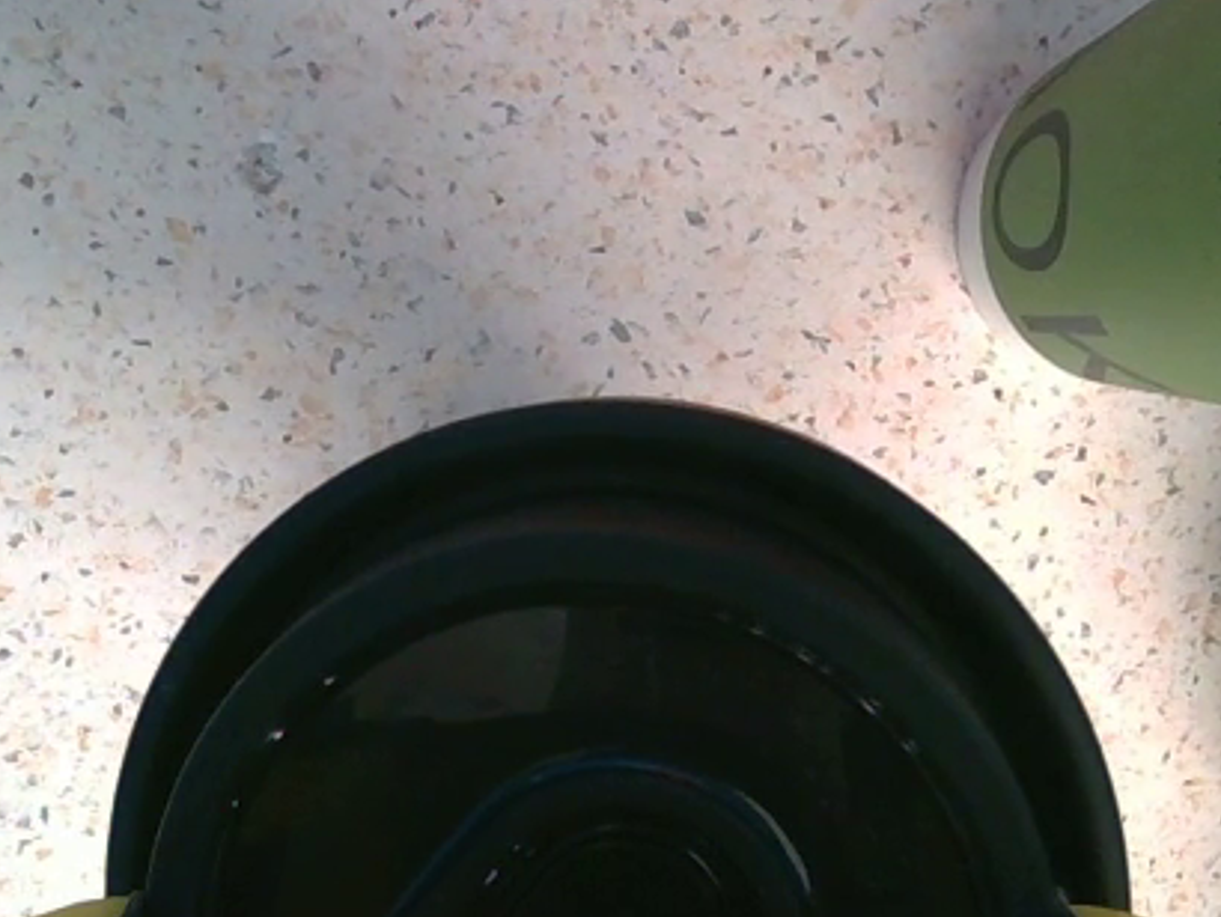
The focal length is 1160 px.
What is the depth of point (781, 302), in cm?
23.1
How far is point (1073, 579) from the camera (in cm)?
25.1
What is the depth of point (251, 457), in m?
0.216
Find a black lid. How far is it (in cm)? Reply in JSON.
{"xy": [609, 805], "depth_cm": 8.4}
